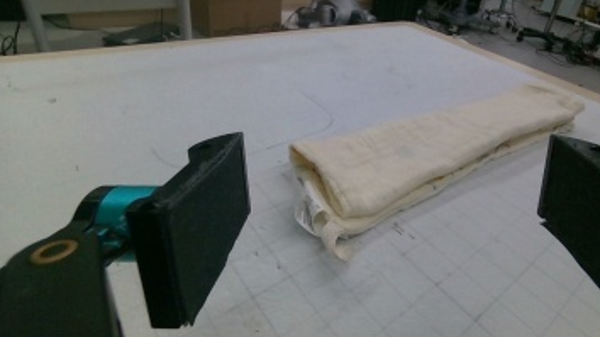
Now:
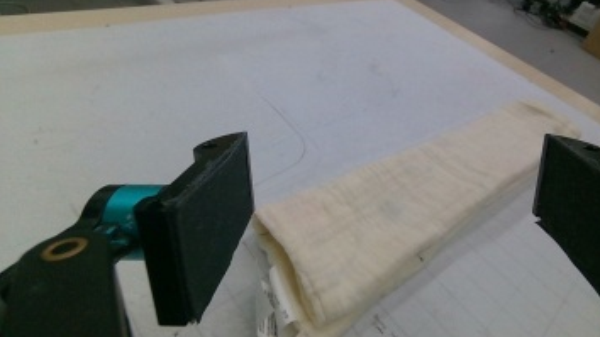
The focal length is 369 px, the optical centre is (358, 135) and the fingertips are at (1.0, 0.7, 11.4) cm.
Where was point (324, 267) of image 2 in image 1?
[349, 180]
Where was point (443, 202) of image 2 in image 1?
[451, 145]
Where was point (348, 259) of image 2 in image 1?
[369, 180]
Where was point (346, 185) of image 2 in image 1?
[367, 134]
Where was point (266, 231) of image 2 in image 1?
[301, 156]
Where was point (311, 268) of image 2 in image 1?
[337, 176]
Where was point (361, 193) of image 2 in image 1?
[380, 140]
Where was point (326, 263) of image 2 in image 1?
[351, 179]
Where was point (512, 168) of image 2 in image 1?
[515, 123]
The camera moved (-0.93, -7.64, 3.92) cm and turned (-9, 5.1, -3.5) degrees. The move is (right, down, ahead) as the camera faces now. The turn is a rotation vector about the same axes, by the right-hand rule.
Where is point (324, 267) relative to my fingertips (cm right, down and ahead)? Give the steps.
In image 1: (349, 180)
Lens distortion: small
Without the rotation = (349, 180) rotated by (9, -5.1, 3.5) degrees = (315, 120)
Disparity in y = 120 - 267 = -147 px
Pixels from centre = 120 - 135 = -15 px
Depth = (focal length * move down - pixels from centre * move ahead) / disparity = (369 * (-7.64) - (-15) * 3.92) / (-147) = (-2819.16 - (-58.8)) / (-147) = -2760.36 / (-147) = 18.8 cm
Right of the camera = (x - centre x) * depth / focal length = (324 - 358) * 18.8 / 369 = -1.7 cm
Down from the camera = (y - centre y) * depth / focal length = (267 - 135) * 18.8 / 369 = 6.7 cm
From the fingertips = (right, down, depth) - fingertips = (-1.7, 6.7, 18.8) - (1.0, 0.7, 11.4) = (-2.7, 6.0, 7.4) cm
Between the fingers? no
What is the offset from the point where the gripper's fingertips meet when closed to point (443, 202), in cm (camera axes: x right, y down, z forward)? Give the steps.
In image 1: (451, 145)
Lens distortion: small
Without the rotation = (451, 145) rotated by (9, -5.1, 3.5) degrees = (418, 92)
Disparity in y = 92 - 202 = -110 px
Pixels from centre = 92 - 135 = -43 px
Depth = (focal length * move down - pixels from centre * move ahead) / disparity = (369 * (-7.64) - (-43) * 3.92) / (-110) = (-2819.16 - (-168.56)) / (-110) = -2650.6 / (-110) = 24.1 cm
Right of the camera = (x - centre x) * depth / focal length = (443 - 358) * 24.1 / 369 = 5.6 cm
Down from the camera = (y - centre y) * depth / focal length = (202 - 135) * 24.1 / 369 = 4.4 cm
From the fingertips = (right, down, depth) - fingertips = (5.6, 4.4, 24.1) - (1.0, 0.7, 11.4) = (4.6, 3.7, 12.7) cm
Between the fingers? no
